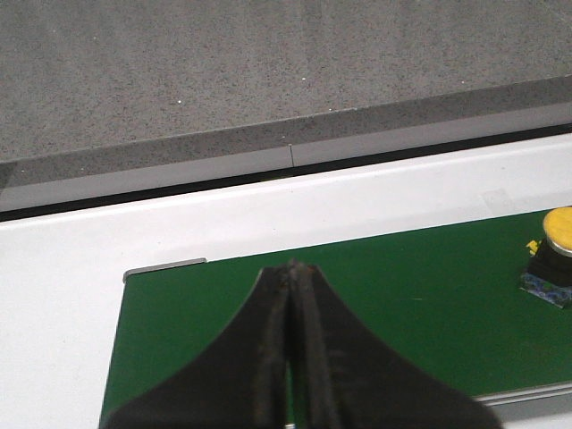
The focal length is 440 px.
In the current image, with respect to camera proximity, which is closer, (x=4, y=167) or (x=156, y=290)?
(x=156, y=290)

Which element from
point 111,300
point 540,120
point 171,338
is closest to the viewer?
point 171,338

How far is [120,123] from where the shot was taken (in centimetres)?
53.5

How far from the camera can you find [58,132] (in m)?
0.54

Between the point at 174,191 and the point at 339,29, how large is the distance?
0.33 metres

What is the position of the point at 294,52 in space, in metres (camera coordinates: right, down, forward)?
(0.011, -0.197, 0.609)

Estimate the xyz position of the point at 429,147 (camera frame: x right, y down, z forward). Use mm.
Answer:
(186, -62, 572)

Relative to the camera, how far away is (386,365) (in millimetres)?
71

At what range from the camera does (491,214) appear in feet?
1.61

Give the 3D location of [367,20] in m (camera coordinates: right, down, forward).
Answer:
(0.119, -0.256, 0.647)

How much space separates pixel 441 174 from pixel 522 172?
93 mm

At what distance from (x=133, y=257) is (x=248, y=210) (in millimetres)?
144

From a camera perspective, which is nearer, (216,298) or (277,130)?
(216,298)

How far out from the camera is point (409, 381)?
2.60 inches

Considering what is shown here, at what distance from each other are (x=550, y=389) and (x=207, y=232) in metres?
0.36

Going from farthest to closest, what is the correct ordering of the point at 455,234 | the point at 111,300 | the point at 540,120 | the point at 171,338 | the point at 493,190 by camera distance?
the point at 540,120 > the point at 493,190 > the point at 111,300 > the point at 455,234 > the point at 171,338

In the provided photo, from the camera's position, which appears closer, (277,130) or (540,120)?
(277,130)

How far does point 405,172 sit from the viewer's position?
554mm

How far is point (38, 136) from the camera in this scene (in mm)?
538

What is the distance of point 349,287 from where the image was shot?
37.4 centimetres

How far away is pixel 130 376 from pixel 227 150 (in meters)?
0.27

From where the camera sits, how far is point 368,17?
0.65 meters

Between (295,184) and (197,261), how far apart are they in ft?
0.64
